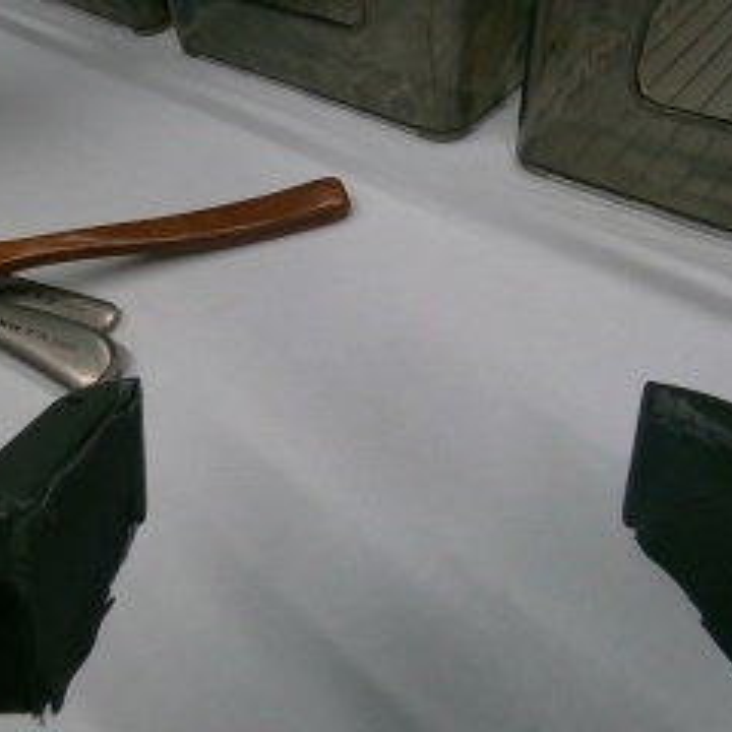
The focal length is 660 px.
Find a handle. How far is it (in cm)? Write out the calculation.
Position in the image: (47, 343)
Endpoints: (21, 357), (43, 313)
Span in the image = sqrt((43 - 21)^2 + (357 - 313)^2) = 49 px
Real span ≈ 1.4 cm
Distance = focal length * real span / span in the image = 660 * 1.4 / 49 = 18.9 cm
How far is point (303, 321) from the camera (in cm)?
17.9
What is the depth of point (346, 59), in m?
0.229
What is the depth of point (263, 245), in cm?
20.2
